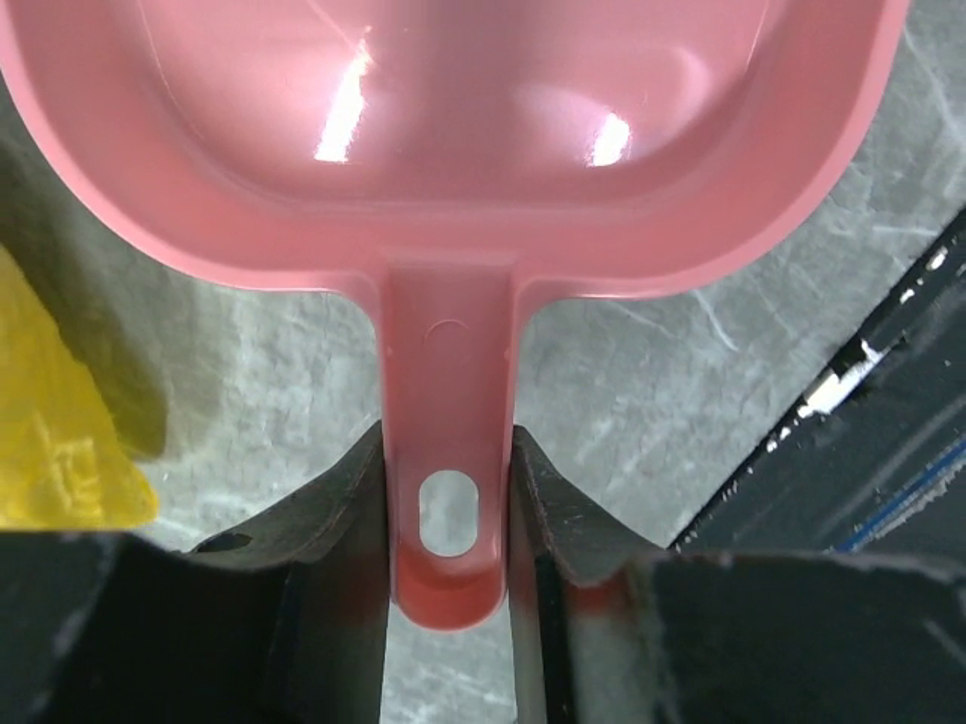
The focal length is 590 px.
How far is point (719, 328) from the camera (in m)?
0.170
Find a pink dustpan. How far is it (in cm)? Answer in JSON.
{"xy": [458, 165], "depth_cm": 12.5}
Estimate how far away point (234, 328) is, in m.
0.166
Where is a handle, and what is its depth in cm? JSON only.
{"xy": [447, 320], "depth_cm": 10.9}
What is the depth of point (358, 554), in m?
0.086
